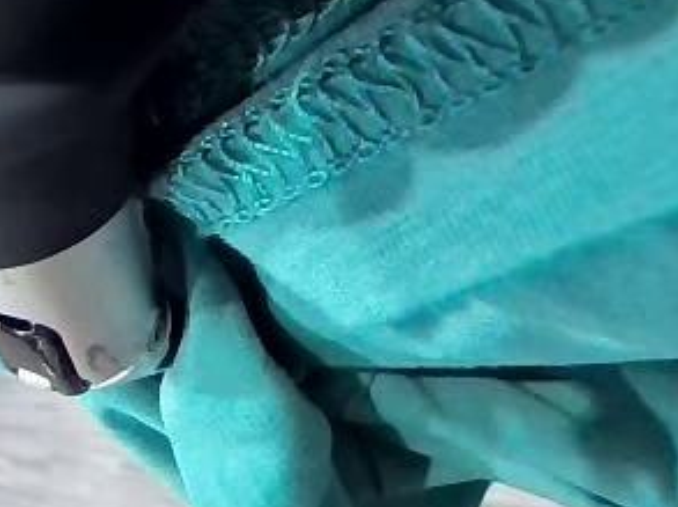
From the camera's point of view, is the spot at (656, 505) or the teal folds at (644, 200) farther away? The spot at (656, 505)
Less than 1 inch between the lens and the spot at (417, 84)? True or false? False
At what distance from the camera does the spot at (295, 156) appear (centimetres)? 7.0 centimetres
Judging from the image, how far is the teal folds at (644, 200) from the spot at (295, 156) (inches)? 1.3 inches
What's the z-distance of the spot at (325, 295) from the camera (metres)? 0.084 metres
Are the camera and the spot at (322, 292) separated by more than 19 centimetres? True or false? False
